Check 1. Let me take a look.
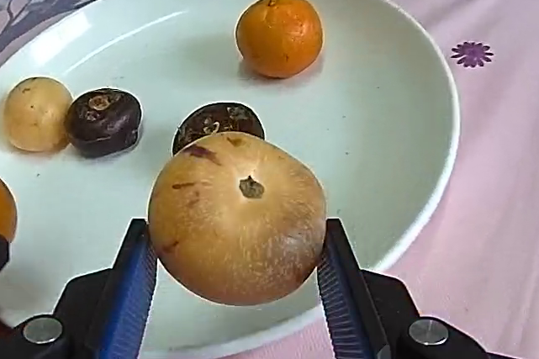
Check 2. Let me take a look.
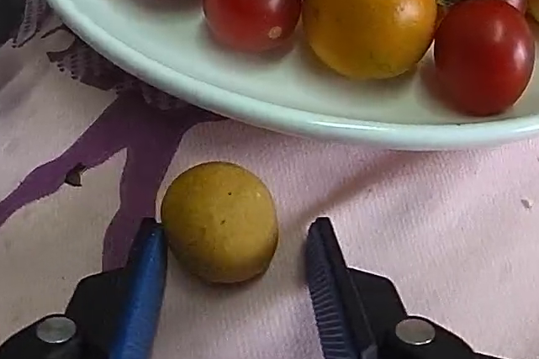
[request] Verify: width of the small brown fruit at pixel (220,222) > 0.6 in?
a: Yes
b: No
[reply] a
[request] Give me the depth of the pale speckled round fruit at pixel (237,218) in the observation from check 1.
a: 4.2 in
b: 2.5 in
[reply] a
